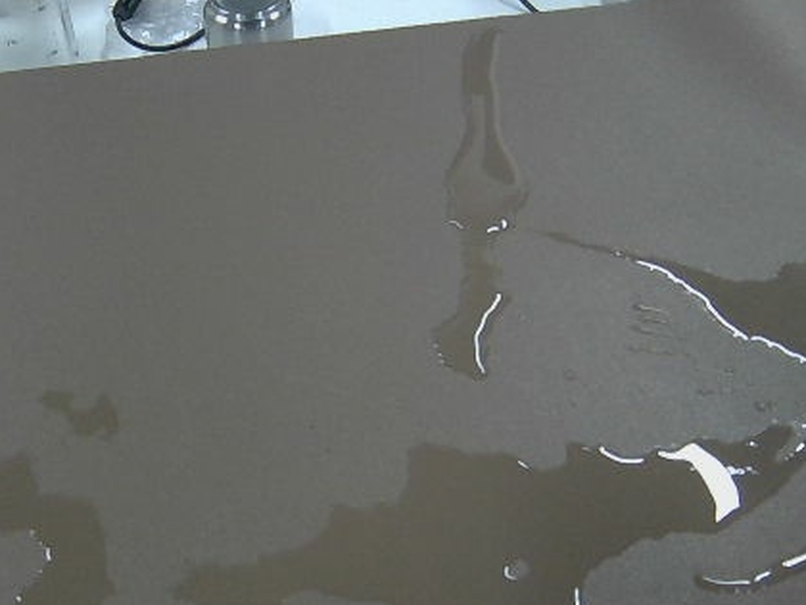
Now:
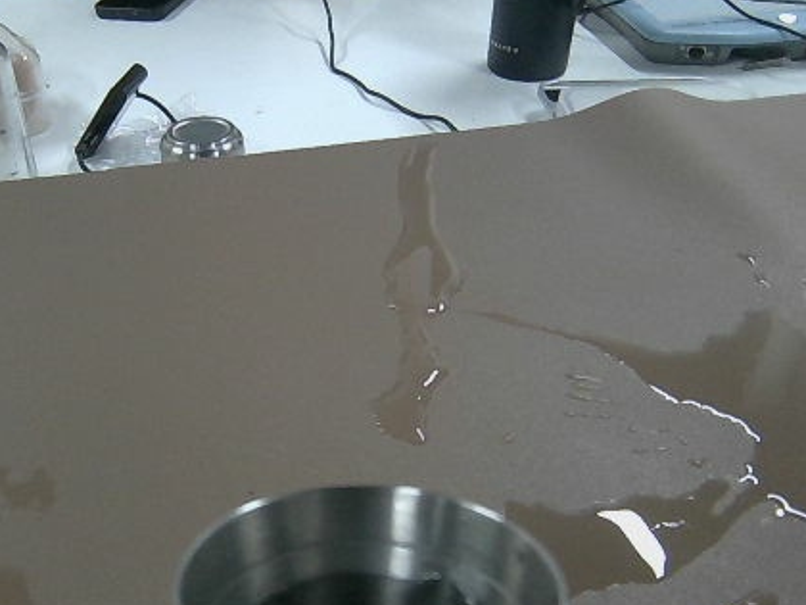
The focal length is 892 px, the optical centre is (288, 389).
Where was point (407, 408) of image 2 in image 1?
[469, 338]
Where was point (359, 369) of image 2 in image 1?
[421, 293]
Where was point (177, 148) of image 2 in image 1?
[221, 17]
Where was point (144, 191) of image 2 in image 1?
[194, 81]
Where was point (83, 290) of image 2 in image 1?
[136, 197]
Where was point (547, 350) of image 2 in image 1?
[614, 276]
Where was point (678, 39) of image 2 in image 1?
out of view
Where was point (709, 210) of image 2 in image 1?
[792, 116]
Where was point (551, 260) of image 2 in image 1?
[622, 172]
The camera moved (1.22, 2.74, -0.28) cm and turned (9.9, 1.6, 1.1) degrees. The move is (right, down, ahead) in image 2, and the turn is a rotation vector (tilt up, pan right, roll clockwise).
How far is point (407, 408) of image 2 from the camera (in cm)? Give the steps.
Match in image 1: (469, 338)
Lens distortion: small
Corrected for the turn = (469, 338) rotated by (-9.9, -1.6, -1.1) degrees = (444, 489)
Parallax in y = 489 - 408 = 81 px
Pixels from centre = 489 - 389 = 100 px
Depth = (focal length * move down - pixels from centre * move ahead) / parallax = (892 * 2.74 - 100 * (-0.28)) / 81 = (2444.08 - (-28)) / 81 = 2472.08 / 81 = 30.5 cm
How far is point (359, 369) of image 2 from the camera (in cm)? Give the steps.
Match in image 1: (421, 293)
Lens distortion: small
Corrected for the turn = (421, 293) rotated by (-9.9, -1.6, -1.1) degrees = (395, 445)
Parallax in y = 445 - 369 = 76 px
Pixels from centre = 445 - 389 = 56 px
Depth = (focal length * move down - pixels from centre * move ahead) / parallax = (892 * 2.74 - 56 * (-0.28)) / 76 = (2444.08 - (-15.68)) / 76 = 2459.76 / 76 = 32.4 cm
